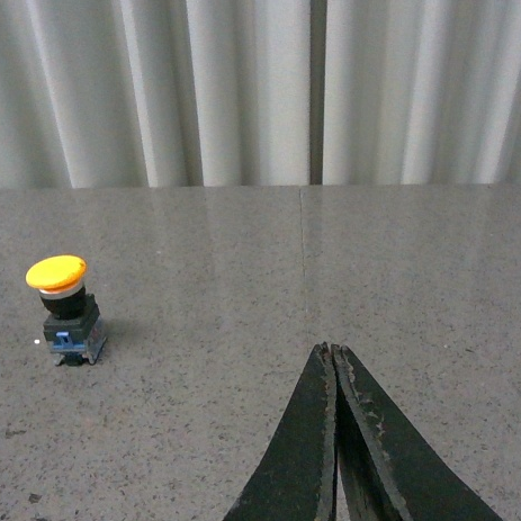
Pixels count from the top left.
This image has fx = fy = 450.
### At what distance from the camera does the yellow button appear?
302 millimeters

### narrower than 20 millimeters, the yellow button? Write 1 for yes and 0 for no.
0

